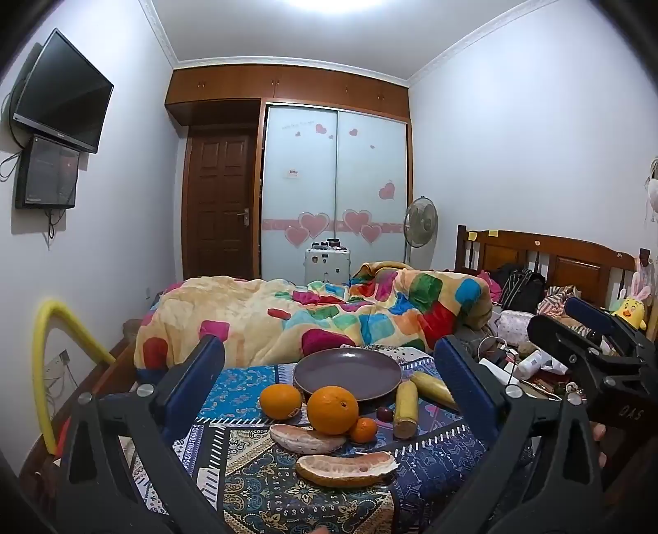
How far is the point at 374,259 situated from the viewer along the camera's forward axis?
2447 millimetres

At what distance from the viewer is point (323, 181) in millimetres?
2259

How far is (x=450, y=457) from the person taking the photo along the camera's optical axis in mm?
216

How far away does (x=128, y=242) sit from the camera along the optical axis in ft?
4.801

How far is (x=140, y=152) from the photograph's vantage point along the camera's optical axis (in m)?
1.484

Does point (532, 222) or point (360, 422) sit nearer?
point (360, 422)

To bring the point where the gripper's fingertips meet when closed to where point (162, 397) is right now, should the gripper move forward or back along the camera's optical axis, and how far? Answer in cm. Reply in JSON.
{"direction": "back", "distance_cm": 6.8}

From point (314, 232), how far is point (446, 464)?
7.173 ft

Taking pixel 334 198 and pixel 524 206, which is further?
pixel 334 198

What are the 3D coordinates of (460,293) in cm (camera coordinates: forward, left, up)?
(77.6, -44.3, -9.7)

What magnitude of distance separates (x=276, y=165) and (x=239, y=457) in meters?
2.264

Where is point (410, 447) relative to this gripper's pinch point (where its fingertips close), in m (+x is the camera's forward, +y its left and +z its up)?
(0.117, -0.103, -0.198)

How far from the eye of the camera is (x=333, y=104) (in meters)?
2.106

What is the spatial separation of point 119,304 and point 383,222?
7.916 ft

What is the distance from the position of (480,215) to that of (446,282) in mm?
1077

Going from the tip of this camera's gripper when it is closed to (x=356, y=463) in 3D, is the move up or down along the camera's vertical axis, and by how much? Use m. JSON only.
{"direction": "down", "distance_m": 0.184}

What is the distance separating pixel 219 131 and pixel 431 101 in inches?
91.40

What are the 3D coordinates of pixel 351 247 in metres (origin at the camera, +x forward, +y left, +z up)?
(2.387, -0.199, 0.166)

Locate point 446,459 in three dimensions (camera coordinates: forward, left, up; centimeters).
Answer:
(21.6, -14.2, -23.8)

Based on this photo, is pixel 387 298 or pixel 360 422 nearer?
pixel 360 422

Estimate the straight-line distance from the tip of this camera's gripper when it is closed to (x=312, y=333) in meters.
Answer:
0.557

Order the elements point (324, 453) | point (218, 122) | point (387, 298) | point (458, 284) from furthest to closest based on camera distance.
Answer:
point (218, 122) > point (387, 298) > point (458, 284) > point (324, 453)

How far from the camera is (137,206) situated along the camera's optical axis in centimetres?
157.5

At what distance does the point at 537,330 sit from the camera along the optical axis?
0.348 feet

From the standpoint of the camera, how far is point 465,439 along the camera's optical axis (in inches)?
9.56

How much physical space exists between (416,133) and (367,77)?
2.693ft

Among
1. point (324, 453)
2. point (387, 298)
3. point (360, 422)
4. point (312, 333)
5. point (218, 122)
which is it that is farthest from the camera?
point (218, 122)
